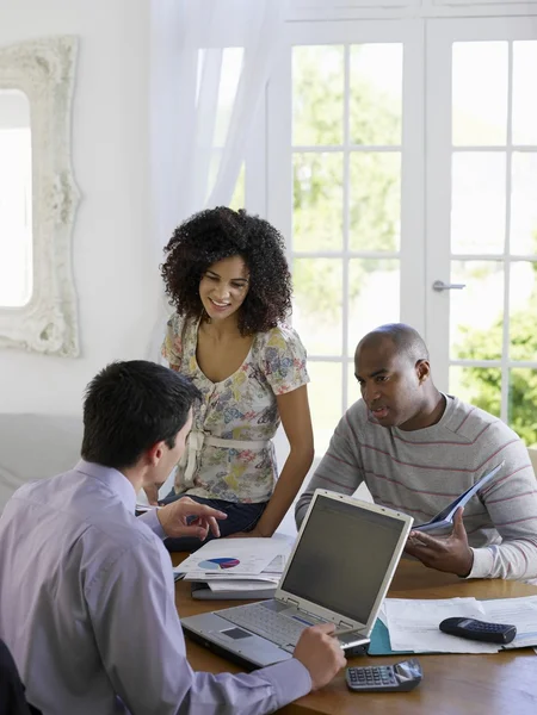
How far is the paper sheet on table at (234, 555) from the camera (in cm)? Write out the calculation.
Endpoints: (182, 561), (287, 562)
Physical span ≈ 20.7 cm
Span in the image = √((287 − 182)² + (562 − 561)²) = 105 px
Focal length ≈ 990 px
Distance from the camera = focal length × physical span ÷ span in the image = 990 × 20.7 ÷ 105 = 195.2 cm
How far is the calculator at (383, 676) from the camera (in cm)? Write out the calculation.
Endpoints: (346, 684), (422, 673)
Physical span ≈ 11.4 cm
Span in the image = √((422 − 346)² + (684 − 673)²) = 77 px
Distance from the camera = focal length × physical span ÷ span in the image = 990 × 11.4 ÷ 77 = 146.6 cm
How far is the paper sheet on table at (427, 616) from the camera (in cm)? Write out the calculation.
Endpoints: (380, 618), (483, 618)
Physical span ≈ 17.6 cm
Span in the image = 483 − 380 = 103 px
Distance from the camera = focal length × physical span ÷ span in the image = 990 × 17.6 ÷ 103 = 169.2 cm
